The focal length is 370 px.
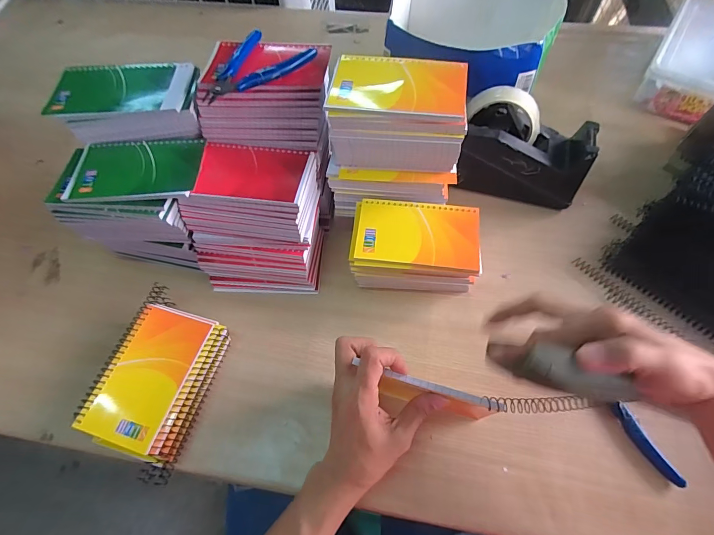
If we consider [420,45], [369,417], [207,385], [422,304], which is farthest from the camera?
[420,45]

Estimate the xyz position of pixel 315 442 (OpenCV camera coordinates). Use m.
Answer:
(-0.043, 0.176, 0.365)

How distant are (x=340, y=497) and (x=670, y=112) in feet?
2.33

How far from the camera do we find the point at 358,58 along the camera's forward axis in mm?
390

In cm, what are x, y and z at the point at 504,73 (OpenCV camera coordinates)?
(18.2, -24.1, 46.7)

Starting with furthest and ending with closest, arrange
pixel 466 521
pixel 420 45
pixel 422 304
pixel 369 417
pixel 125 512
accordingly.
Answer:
pixel 125 512, pixel 420 45, pixel 422 304, pixel 466 521, pixel 369 417

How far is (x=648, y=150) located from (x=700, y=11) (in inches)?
12.47

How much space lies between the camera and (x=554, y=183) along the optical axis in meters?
0.47

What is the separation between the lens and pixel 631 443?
1.174 feet

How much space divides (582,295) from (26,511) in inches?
72.30

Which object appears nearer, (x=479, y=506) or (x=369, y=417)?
(x=369, y=417)

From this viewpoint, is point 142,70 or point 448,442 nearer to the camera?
point 448,442

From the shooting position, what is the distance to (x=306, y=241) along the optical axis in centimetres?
39.6

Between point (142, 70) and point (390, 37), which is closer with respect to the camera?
point (142, 70)

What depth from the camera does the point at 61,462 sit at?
4.070 feet

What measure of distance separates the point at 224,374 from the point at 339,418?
0.505 ft

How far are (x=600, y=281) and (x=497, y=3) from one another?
1.465 feet

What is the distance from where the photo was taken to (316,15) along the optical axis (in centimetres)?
78.0

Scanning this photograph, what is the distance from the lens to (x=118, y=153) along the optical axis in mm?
395

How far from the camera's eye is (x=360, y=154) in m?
0.40

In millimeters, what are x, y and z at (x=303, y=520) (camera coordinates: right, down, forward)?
(-43, 202, 288)

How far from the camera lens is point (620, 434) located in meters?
0.36

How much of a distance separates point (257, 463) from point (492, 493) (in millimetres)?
224
